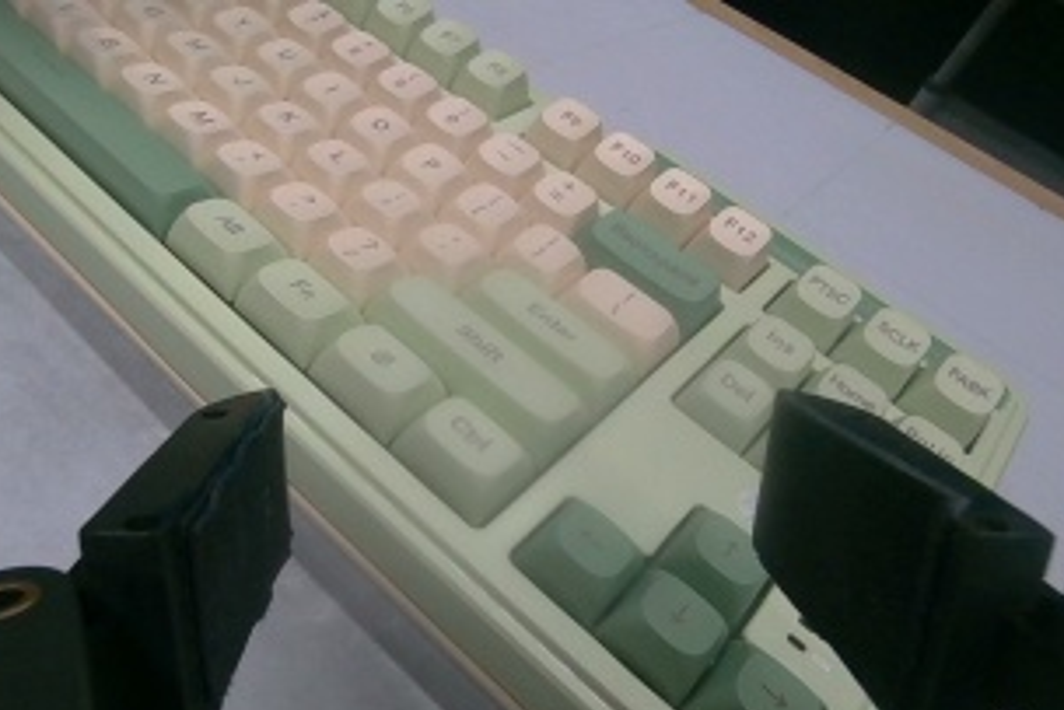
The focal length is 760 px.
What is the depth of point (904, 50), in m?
1.408
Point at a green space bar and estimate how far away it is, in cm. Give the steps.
Position in the image: (85, 120)
Edges: (36, 122), (82, 73)
Span in the image = √((82 − 36)² + (122 − 73)²) = 67 px
Real span ≈ 1.6 cm
Depth = focal length × real span ÷ span in the image = 760 × 1.6 ÷ 67 = 18.1 cm
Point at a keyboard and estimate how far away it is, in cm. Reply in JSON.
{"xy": [376, 232], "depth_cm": 17.6}
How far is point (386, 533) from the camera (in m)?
0.137
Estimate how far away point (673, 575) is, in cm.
13.7
